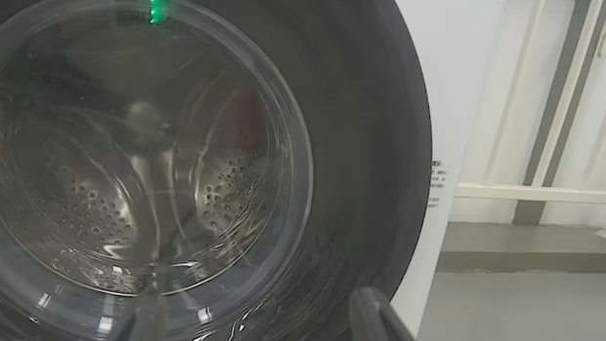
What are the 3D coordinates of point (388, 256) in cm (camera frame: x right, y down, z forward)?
(8.1, 8.2, 45.1)

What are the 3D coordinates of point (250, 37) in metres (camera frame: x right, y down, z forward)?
(-0.040, -0.100, 0.392)

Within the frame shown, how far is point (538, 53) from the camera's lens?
173.4cm

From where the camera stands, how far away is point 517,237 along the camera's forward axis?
1791 mm

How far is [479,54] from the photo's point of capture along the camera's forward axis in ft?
1.540

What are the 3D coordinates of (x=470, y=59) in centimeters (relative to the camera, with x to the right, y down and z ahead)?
(15.1, -9.7, 46.8)

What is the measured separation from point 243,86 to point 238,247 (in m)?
0.160

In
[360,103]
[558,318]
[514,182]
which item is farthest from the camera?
[514,182]

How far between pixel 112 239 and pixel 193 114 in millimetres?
152

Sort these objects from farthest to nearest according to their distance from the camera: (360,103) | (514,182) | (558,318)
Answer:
1. (514,182)
2. (558,318)
3. (360,103)

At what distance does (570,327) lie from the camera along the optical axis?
129.6 centimetres

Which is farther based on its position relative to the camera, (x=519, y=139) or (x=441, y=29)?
(x=519, y=139)

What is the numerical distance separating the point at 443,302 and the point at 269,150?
1083mm

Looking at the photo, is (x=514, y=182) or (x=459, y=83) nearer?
(x=459, y=83)

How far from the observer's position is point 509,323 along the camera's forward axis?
1.279 m

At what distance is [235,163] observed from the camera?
0.469 meters

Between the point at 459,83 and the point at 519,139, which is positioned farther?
the point at 519,139

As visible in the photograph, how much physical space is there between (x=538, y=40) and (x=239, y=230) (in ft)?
5.128

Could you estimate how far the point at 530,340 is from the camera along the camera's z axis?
1206 millimetres

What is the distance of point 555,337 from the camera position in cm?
123.2

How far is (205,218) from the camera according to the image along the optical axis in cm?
48.2

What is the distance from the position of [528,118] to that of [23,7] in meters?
1.753

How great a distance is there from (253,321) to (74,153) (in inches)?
9.35
